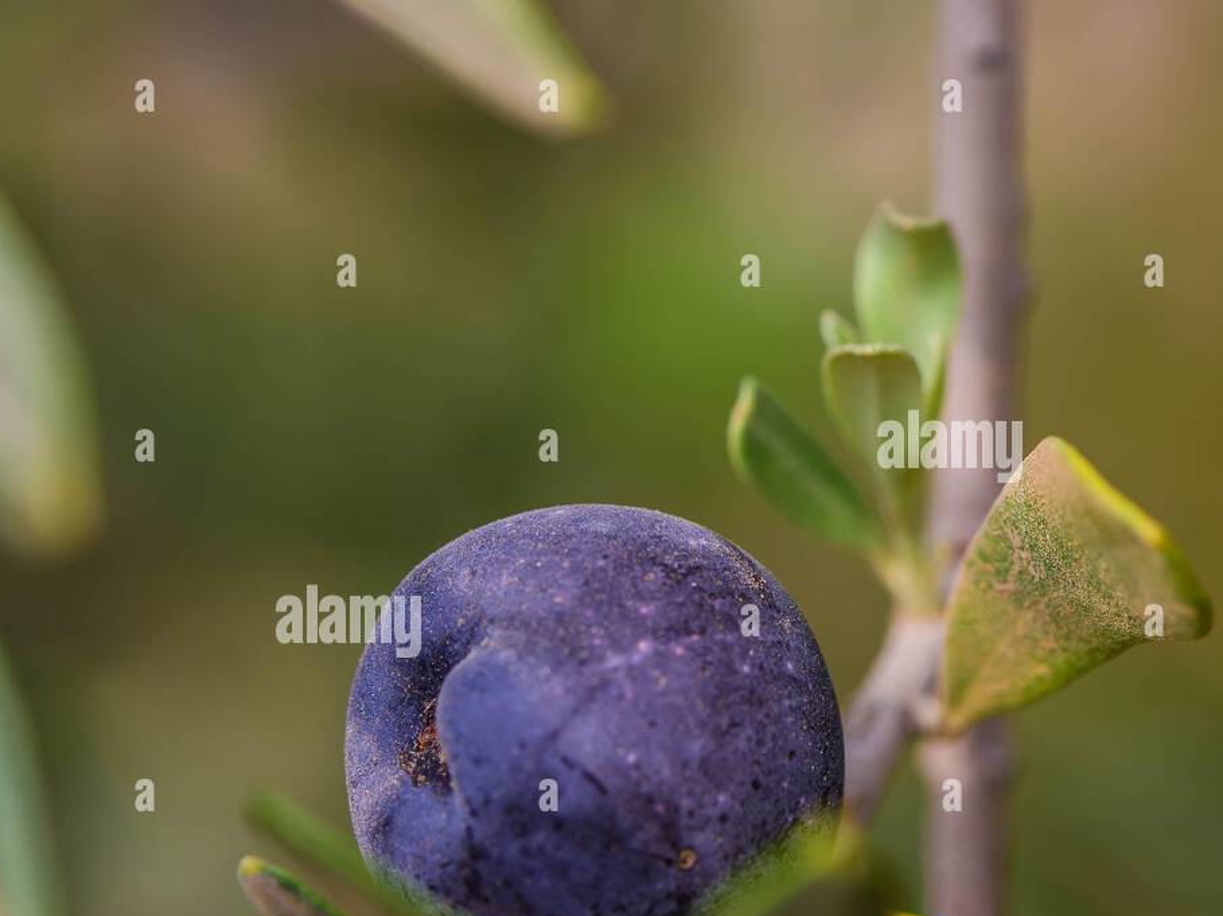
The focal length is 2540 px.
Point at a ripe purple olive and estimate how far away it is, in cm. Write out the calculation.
Pixel: (591, 735)
Opposite edges: (363, 854), (803, 619)
Size in the image = √((803 − 363)² + (854 − 619)²) = 499 px
Physical size ≈ 1.4 cm
Distance from the camera = focal length × physical size / size in the image = 2540 × 1.4 / 499 = 7.1 cm
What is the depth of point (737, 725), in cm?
6.9
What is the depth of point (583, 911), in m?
0.070
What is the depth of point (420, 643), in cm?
7.3
